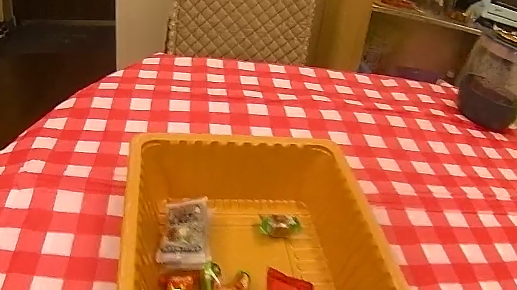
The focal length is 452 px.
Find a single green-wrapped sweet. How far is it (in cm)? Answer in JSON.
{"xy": [279, 224], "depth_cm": 43.6}
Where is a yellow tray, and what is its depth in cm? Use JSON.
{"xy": [243, 159], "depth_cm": 46.2}
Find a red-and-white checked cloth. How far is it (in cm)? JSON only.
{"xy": [333, 122], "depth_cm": 63.2}
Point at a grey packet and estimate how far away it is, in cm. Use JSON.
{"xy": [184, 231], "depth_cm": 40.1}
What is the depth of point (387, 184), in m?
0.524
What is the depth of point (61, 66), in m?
2.540
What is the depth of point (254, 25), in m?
1.298
